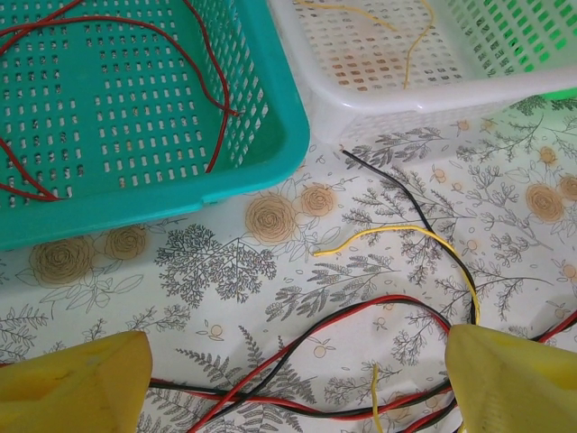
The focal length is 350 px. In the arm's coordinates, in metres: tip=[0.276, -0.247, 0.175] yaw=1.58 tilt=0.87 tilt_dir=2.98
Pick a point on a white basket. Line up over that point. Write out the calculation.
White basket: at (347, 60)
Where the gripper would land: (250, 358)
Gap right in the image ≈ 0.081 m
Gap up in the image ≈ 0.266 m
Image right, in the arm's axes = (cos(yaw), sin(yaw)) = (cos(1.58), sin(1.58)) = (-0.009, 1.000)
Image up, in the arm's axes = (-sin(yaw), cos(yaw)) = (-1.000, -0.009)
Move = gap right × image right + gap up × image up = 0.081 × (-0.009, 1.000) + 0.266 × (-1.000, -0.009) = (-0.267, 0.079) m
Goal = tip + move = (0.276, -0.247) + (-0.267, 0.079) = (0.009, -0.168) m
Length of the move = √((-0.267)² + 0.079²) = 0.278 m
Lined up to begin with (within 0.02 m)? 0.278 ≥ 0.02, so no
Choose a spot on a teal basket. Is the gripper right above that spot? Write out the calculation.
Teal basket: at (111, 122)
Where the gripper would land: (250, 358)
Gap right in the image ≈ -0.117 m
Gap up in the image ≈ 0.173 m
Image right, in the arm's axes = (cos(yaw), sin(yaw)) = (cos(1.58), sin(1.58)) = (-0.009, 1.000)
Image up, in the arm's axes = (-sin(yaw), cos(yaw)) = (-1.000, -0.009)
Move = gap right × image right + gap up × image up = -0.117 × (-0.009, 1.000) + 0.173 × (-1.000, -0.009) = (-0.172, -0.119) m
Goal = tip + move = (0.276, -0.247) + (-0.172, -0.119) = (0.104, -0.366) m
Length of the move = √((-0.172)² + (-0.119)²) = 0.209 m
Lined up (within 0.02 m)? 0.209 ≥ 0.02, so no
